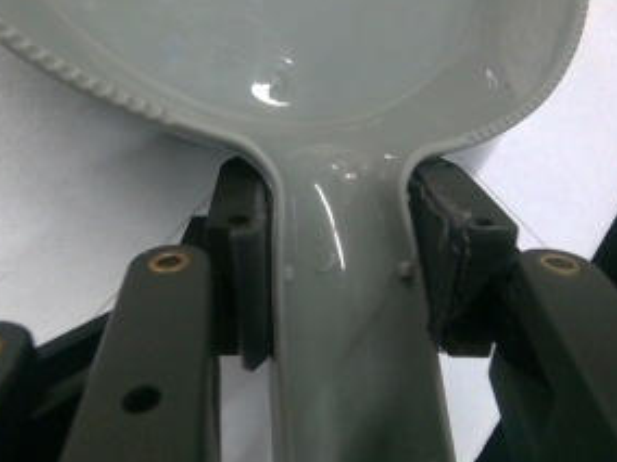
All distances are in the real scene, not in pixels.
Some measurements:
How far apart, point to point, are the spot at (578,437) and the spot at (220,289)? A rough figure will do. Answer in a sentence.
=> distance from the spot at (578,437) to the spot at (220,289) is roughly 6 cm
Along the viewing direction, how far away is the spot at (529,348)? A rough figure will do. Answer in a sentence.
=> The distance between the camera and the spot at (529,348) comes out to 7 cm.
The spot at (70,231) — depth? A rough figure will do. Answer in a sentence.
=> In camera coordinates, the spot at (70,231) has a depth of 11 cm.
